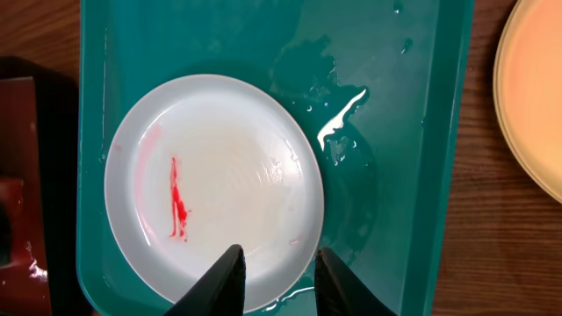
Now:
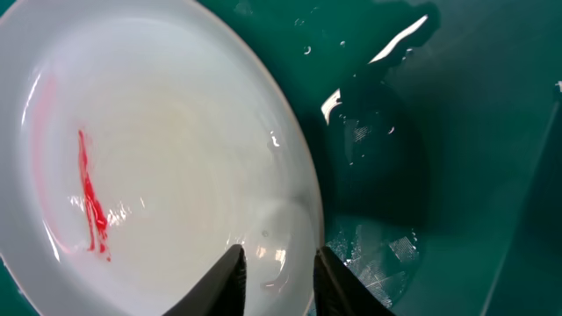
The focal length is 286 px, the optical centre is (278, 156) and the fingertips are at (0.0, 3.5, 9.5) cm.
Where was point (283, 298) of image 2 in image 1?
[301, 249]
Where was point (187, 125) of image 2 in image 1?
[244, 150]
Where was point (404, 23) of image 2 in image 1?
[354, 94]
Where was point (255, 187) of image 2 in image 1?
[284, 182]
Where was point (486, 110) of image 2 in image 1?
[396, 133]
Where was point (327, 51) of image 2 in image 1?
[319, 108]
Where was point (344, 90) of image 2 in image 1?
[328, 126]
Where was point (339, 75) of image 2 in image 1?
[325, 118]
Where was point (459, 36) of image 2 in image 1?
[379, 99]
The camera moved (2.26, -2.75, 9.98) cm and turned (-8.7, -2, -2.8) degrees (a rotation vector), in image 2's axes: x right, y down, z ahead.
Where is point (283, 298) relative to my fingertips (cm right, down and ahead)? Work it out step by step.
In image 1: (301, 249)
Lens distortion: small
With the camera's turn undone = (301, 249) rotated by (8.7, 2, 2.8) degrees = (307, 204)
Parallax in y = 204 − 298 = -94 px
Pixels from centre = 204 − 156 = 48 px
Depth = (focal length × move down − pixels from centre × move ahead) ÷ parallax = (286 × (-2.75) − 48 × 9.98) ÷ (-94) = (-786.5 − 479.04) ÷ (-94) = -1265.54 ÷ (-94) = 13.5 cm
Right of the camera = (x − centre x) × depth ÷ focal length = (283 − 278) × 13.5 ÷ 286 = 0.2 cm
Down from the camera = (y − centre y) × depth ÷ focal length = (298 − 156) × 13.5 ÷ 286 = 6.7 cm
Offset = (right, down, depth) − fingertips = (0.2, 6.7, 13.5) − (0.0, 3.5, 9.5) = (0.2, 3.2, 4.0) cm
Between the fingers? no
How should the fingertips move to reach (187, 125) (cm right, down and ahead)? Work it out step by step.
In image 1: (244, 150)
Lens distortion: small
With the camera's turn undone = (244, 150) rotated by (8.7, 2, 2.8) degrees = (255, 105)
Parallax in x = 255 − 187 = 68 px
Pixels from centre = 255 − 278 = -23 px
Depth = (focal length × move right − pixels from centre × move ahead) ÷ parallax = (286 × 2.26 − (-23) × 9.98) ÷ 68 = (646.36 − (-229.54)) ÷ 68 = 875.9 ÷ 68 = 12.9 cm
Right of the camera = (x − centre x) × depth ÷ focal length = (187 − 278) × 12.9 ÷ 286 = -4.1 cm
Down from the camera = (y − centre y) × depth ÷ focal length = (125 − 156) × 12.9 ÷ 286 = -1.4 cm
Offset = (right, down, depth) − fingertips = (-4.1, -1.4, 12.9) − (0.0, 3.5, 9.5) = (-4.1, -4.9, 3.4) cm
Between the fingers? no
